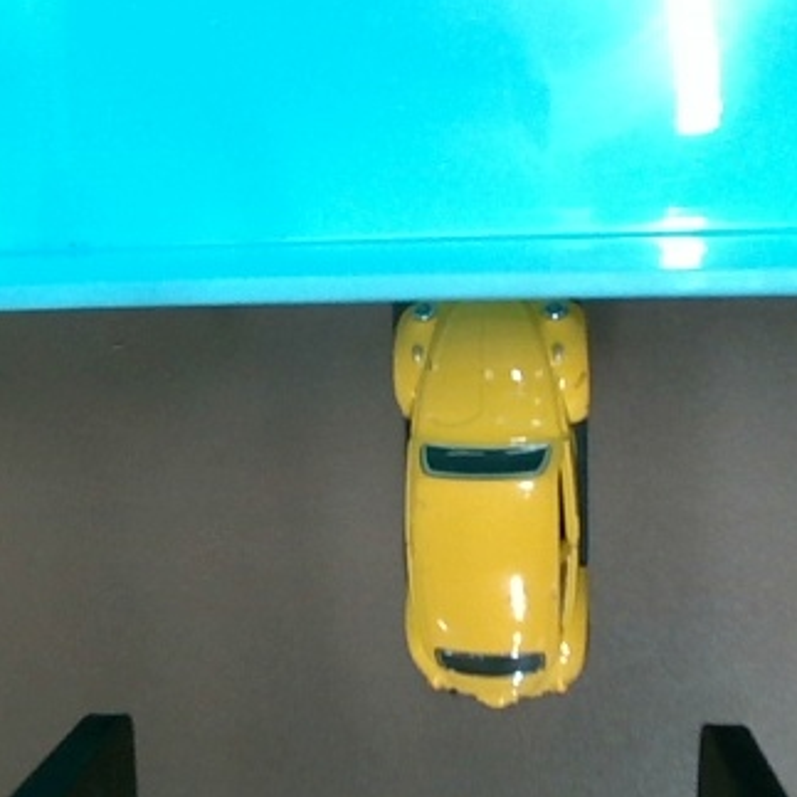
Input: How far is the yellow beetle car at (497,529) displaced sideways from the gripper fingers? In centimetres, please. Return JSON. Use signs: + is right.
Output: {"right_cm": 1.4}
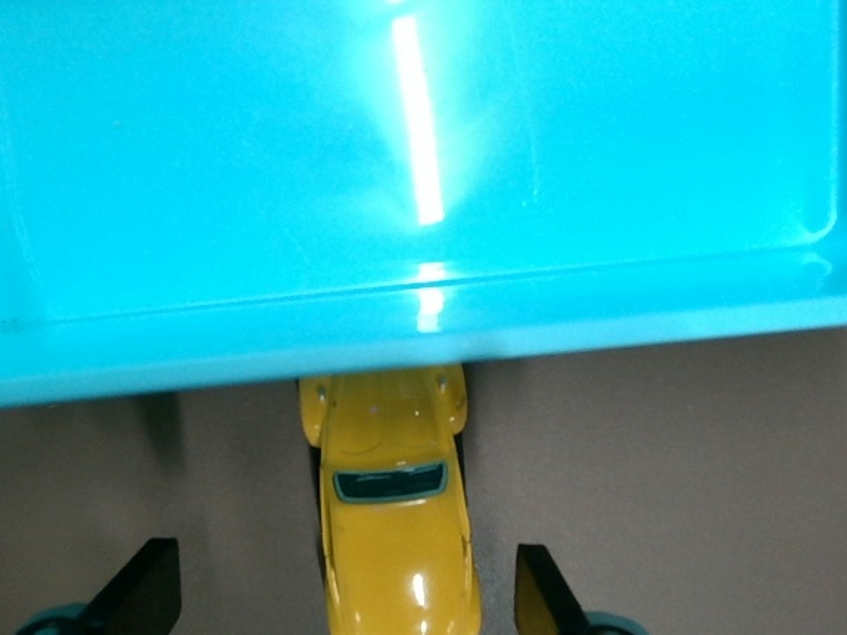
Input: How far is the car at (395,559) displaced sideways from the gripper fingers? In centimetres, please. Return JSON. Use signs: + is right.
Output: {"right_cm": 1.3}
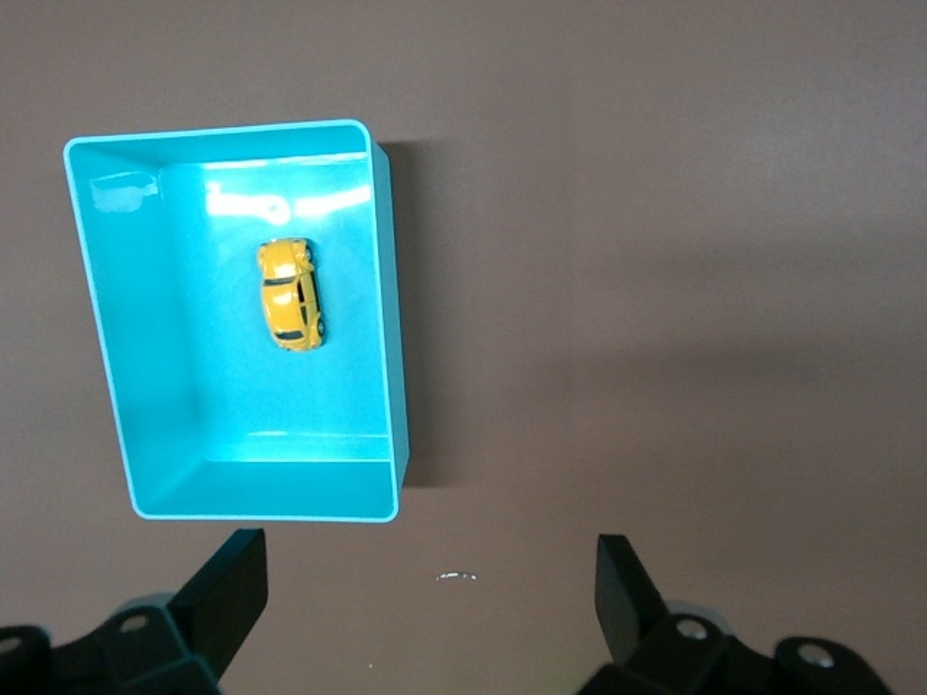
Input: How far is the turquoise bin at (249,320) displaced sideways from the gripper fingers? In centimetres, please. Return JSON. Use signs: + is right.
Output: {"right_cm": -20.3}
